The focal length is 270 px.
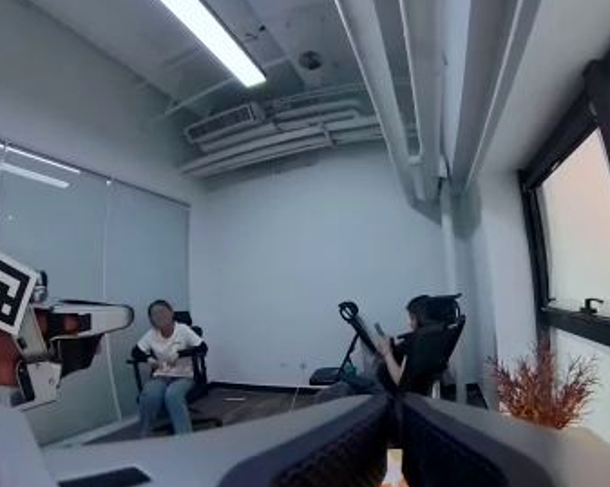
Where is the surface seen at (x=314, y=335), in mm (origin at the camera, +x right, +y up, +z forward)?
(68, -993, 2900)

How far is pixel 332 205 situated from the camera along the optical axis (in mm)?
2982

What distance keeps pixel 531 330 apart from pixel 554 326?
6.92 inches

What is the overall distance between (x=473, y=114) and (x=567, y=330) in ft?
4.01

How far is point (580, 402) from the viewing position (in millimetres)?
249

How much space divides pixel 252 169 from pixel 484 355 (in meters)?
3.29

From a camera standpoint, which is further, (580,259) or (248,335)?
(248,335)

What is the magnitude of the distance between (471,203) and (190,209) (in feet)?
10.78

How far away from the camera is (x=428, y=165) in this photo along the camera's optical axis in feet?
5.59

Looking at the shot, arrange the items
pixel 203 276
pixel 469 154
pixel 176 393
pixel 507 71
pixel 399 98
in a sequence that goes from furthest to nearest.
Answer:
pixel 203 276 → pixel 399 98 → pixel 176 393 → pixel 469 154 → pixel 507 71

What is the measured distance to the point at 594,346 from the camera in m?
0.67

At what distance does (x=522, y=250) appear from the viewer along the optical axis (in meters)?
1.23

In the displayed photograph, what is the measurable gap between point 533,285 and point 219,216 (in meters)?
3.44

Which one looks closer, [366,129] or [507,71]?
[507,71]

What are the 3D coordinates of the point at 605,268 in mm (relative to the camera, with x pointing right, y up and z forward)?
(1074, -71, 601)

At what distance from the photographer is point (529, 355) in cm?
112.3

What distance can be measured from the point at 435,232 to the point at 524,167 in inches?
50.78

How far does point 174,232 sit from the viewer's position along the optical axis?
3.41m

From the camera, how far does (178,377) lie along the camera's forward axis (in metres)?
2.21

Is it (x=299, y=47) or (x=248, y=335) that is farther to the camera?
(x=248, y=335)

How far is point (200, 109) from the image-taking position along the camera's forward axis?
3326mm

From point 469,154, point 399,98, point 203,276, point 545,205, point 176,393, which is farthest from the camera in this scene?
point 203,276

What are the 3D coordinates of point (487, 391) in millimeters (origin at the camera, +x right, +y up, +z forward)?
(1395, -1209, 1651)
